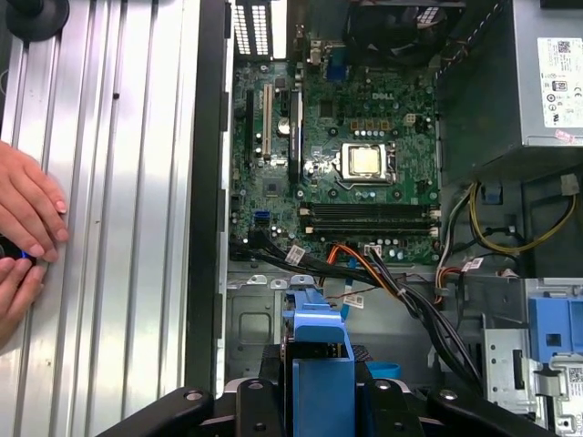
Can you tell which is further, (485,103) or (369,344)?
(369,344)

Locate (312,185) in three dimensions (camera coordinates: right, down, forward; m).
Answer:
(0.027, -0.046, 0.430)

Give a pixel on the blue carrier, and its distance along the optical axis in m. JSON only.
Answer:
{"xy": [319, 363], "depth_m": 0.117}

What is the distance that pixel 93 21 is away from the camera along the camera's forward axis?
0.461 meters

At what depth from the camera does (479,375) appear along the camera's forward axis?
29.3 centimetres

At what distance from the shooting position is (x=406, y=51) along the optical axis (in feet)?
1.230

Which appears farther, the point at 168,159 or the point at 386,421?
the point at 168,159

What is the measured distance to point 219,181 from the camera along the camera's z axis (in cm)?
27.2

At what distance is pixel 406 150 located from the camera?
0.438 meters

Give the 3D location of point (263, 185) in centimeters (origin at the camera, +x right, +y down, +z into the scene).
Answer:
(-3.1, -4.6, 43.0)

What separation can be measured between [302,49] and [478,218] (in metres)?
0.294

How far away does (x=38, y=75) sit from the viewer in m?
0.452

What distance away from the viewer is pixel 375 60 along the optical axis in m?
0.391

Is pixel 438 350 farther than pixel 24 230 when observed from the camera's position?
No

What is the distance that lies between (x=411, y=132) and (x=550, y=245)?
0.649 feet

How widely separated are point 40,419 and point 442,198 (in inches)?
21.16

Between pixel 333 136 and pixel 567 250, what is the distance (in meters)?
0.277

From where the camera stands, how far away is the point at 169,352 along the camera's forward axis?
41.7 cm
